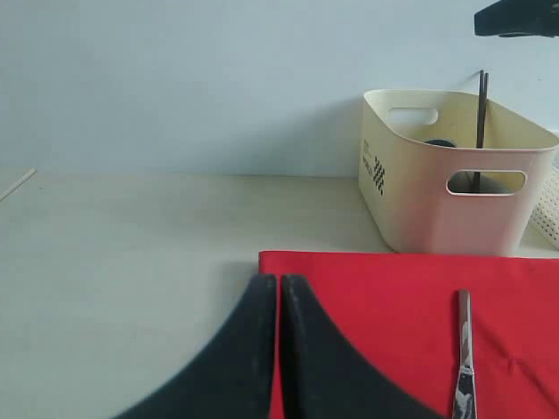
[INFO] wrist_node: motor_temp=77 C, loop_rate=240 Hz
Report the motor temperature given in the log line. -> 77 C
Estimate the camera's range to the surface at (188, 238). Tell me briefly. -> I'd estimate 21.2 inches.
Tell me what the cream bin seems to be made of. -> It seems to be made of plastic.
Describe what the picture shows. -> A pale tabletop against a plain wall holds a red mat with a piece of metal cutlery on it and a cream bin with dark items inside, with dark gripper fingers reaching in from the bottom edge.
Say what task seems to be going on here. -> A robot or hand-held gripper seems to be working at a table, perhaps to move an item of cutlery or put it away.
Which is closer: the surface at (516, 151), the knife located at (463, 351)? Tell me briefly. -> That would be the knife located at (463, 351).
